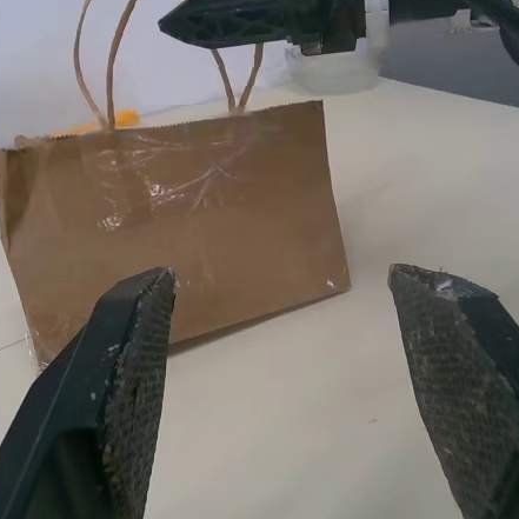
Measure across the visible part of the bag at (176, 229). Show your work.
Physical size ≈ 19.4 cm
Endpoints: (7, 259), (334, 203)
Size in pixels = sqrt((334 - 7)^2 + (259 - 203)^2) = 332 px
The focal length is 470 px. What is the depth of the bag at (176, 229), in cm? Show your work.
Depth = focal length * physical size / size in pixels = 470 * 19.4 / 332 = 27.5 cm
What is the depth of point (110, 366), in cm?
6.5
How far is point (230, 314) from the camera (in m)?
0.283
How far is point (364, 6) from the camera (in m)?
0.196
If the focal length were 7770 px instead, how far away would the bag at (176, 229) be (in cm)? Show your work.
Depth = focal length * physical size / size in pixels = 7770 * 19.4 / 332 = 454.0 cm
